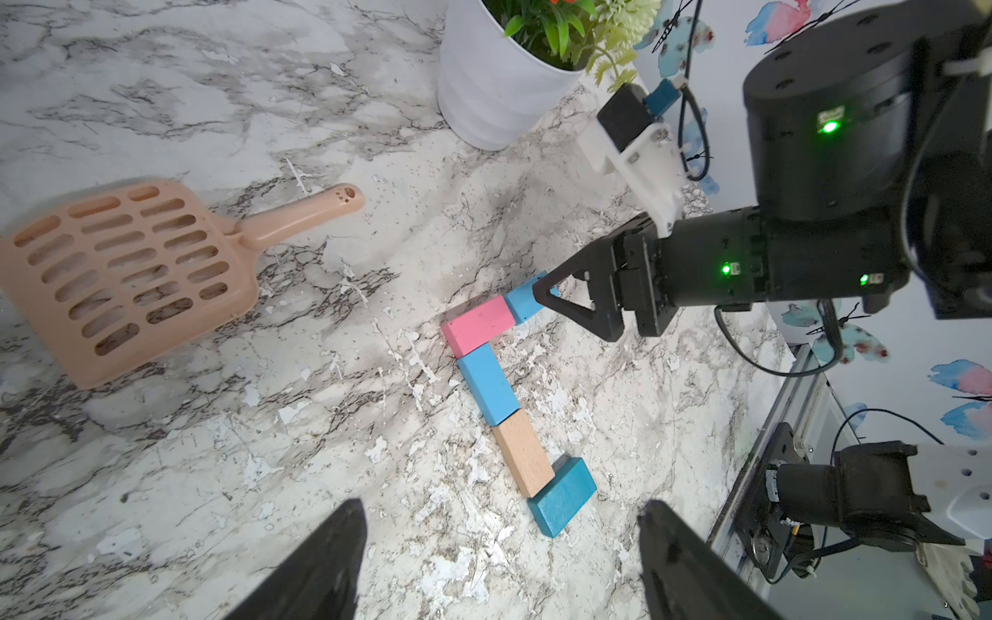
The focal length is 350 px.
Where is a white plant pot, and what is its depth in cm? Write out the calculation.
Position in the image: (501, 89)
Edge pixels: (440, 47), (540, 117)
Size in the image = √((540 - 440)² + (117 - 47)²) = 122 px
Actual size ≈ 10.5 cm
Depth = focal length · actual size / size in the image = 350 · 10.5 / 122 = 30.1 cm
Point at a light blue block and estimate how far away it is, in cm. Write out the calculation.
Position in the image: (556, 505)
Edge pixels: (537, 522), (589, 472)
Size in the image = √((589 - 537)² + (522 - 472)²) = 72 px
Actual size ≈ 6.1 cm
Depth = focal length · actual size / size in the image = 350 · 6.1 / 72 = 29.7 cm
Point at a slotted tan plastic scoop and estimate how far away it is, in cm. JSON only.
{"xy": [129, 272], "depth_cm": 18.9}
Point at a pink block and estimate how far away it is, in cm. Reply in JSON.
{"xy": [487, 319], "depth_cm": 30.0}
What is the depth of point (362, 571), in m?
0.221
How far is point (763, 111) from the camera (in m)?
0.139
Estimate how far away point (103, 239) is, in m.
0.187
